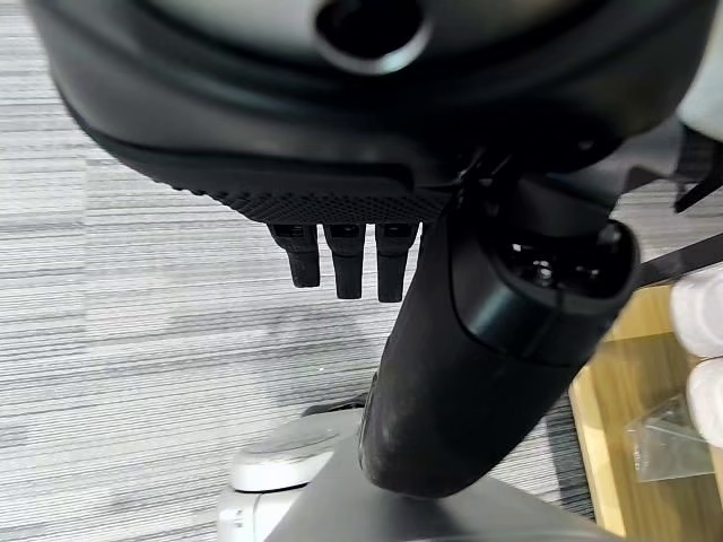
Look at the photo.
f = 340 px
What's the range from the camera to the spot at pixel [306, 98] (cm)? 5 centimeters.
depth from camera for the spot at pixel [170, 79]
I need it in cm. 4 centimeters.
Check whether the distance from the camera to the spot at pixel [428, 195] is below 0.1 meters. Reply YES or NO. YES.
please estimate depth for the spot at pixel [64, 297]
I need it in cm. 47 centimeters.
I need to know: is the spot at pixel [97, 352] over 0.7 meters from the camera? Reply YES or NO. NO.
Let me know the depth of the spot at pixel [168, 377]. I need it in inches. 19 inches.
